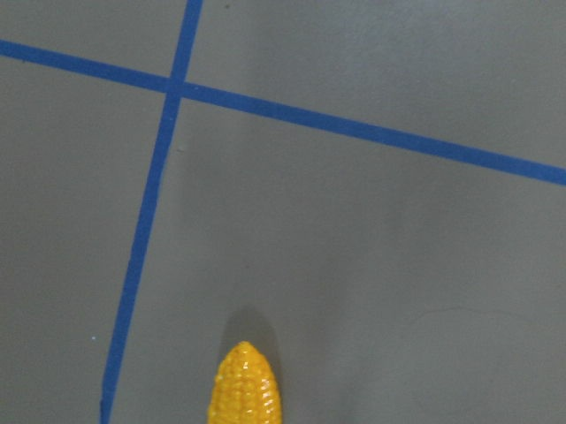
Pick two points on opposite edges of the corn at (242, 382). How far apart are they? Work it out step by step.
Real size ~ 3.5 cm
Opposite edges: (215, 382), (275, 382)
Size in the image = 275 - 215 = 60 px
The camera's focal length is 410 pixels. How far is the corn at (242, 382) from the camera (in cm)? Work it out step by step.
Depth = focal length * real size / size in the image = 410 * 3.5 / 60 = 23.9 cm
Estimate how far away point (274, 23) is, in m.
0.251
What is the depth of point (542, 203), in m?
0.245
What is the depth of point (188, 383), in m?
0.264
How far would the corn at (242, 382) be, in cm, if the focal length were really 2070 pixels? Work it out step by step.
Depth = focal length * real size / size in the image = 2070 * 3.5 / 60 = 120.8 cm
